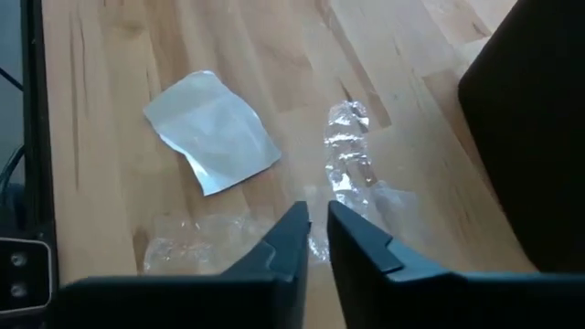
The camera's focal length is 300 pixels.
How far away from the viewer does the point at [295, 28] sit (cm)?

Around 28.2 cm.

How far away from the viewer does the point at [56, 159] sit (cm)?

Around 23.7 cm.

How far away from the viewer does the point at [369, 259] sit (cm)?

Around 6.4 cm.

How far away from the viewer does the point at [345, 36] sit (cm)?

Around 27.8 cm.

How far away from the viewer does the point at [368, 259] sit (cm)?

Around 6.4 cm.

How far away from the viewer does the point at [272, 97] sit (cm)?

Around 25.5 cm.

